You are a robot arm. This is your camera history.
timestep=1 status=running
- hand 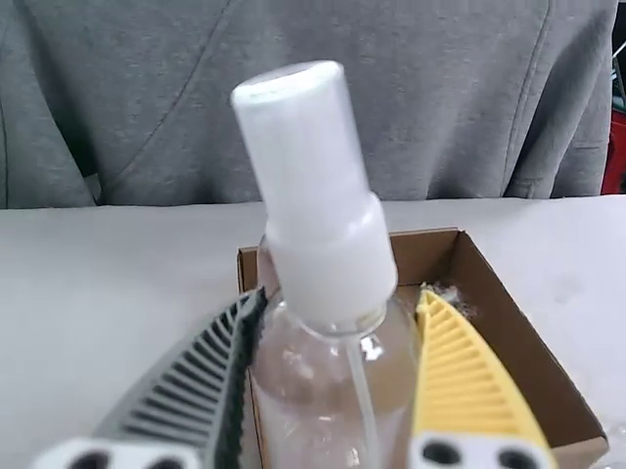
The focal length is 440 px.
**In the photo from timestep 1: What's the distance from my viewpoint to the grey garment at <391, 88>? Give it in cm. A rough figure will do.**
The camera is 36 centimeters from the grey garment at <391, 88>.

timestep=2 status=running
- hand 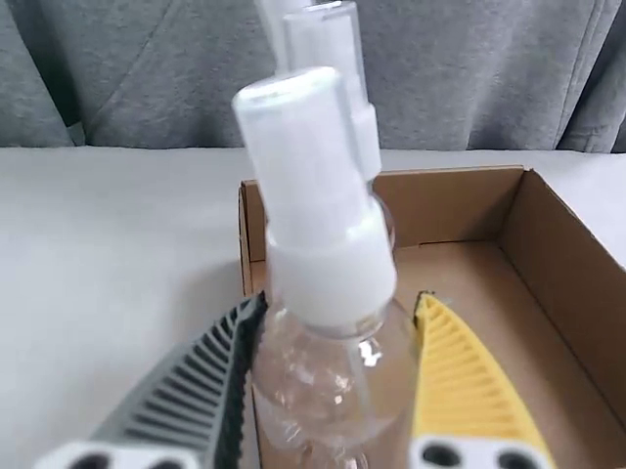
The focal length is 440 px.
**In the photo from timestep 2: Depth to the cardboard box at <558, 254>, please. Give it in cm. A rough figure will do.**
24 centimeters or so.

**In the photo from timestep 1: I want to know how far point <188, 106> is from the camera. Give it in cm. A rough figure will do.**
36 centimeters from the camera.

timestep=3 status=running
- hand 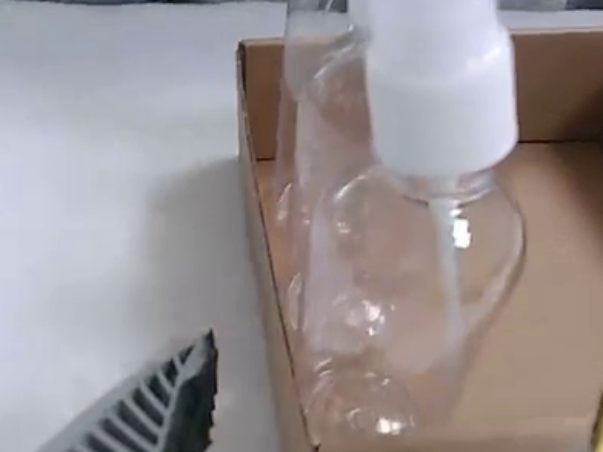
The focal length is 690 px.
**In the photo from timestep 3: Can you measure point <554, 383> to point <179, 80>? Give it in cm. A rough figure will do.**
Around 23 centimeters.

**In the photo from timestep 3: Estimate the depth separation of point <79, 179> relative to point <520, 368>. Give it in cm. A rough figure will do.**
Approximately 5 centimeters.

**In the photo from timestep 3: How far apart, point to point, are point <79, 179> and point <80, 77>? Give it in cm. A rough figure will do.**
It comes to 8 centimeters.

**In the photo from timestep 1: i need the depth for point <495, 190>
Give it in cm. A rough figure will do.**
I'd estimate 44 centimeters.

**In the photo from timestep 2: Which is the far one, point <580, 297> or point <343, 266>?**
Point <580, 297>.

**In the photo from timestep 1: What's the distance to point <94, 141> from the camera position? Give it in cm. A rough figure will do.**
The depth is 39 centimeters.

